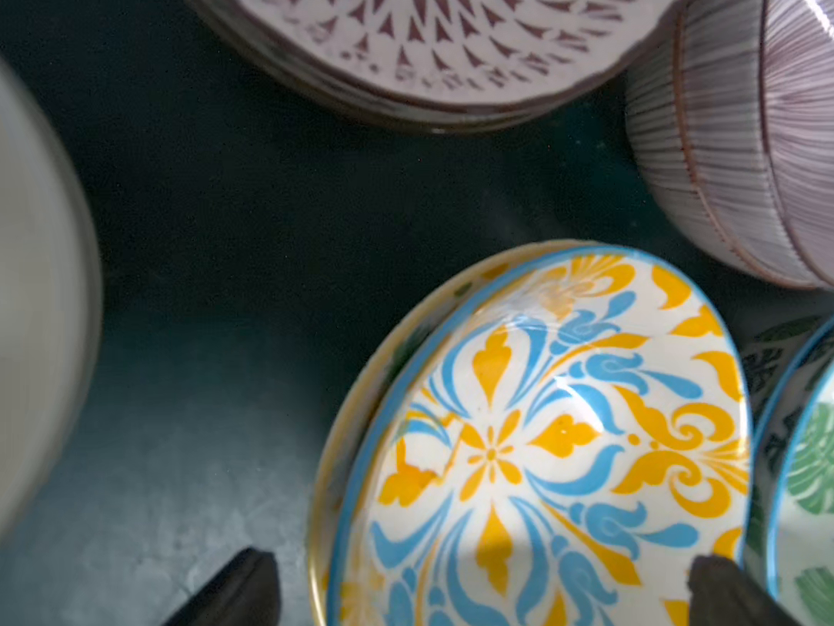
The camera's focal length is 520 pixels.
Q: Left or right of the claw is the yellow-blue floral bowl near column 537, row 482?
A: Right.
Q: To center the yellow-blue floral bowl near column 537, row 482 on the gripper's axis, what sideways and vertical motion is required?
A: Right: 1.7 centimetres, down: 3.7 centimetres.
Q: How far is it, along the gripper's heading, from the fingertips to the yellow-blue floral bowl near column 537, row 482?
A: Approx. 6.1 centimetres.
